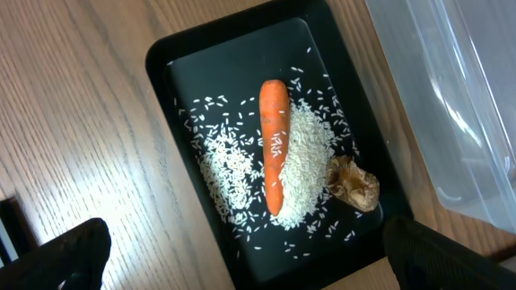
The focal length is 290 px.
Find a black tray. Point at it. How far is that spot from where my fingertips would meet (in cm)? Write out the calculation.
Where the fingertips would meet: pixel (245, 231), depth ≈ 9.5 cm
Black tray: pixel (242, 50), depth ≈ 31.3 cm
Ahead = object depth - fingertip depth = 31.3 - 9.5 = 21.8 cm
Right of the fingertips ≈ -0.5 cm
Down from the fingertips ≈ -11.7 cm
Total distance = √(ahead² + right² + down²) = √(21.8² + (-0.5)² + (-11.7)²) = 24.7 cm
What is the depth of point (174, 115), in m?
0.300
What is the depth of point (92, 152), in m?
0.291
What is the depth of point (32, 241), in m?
0.281
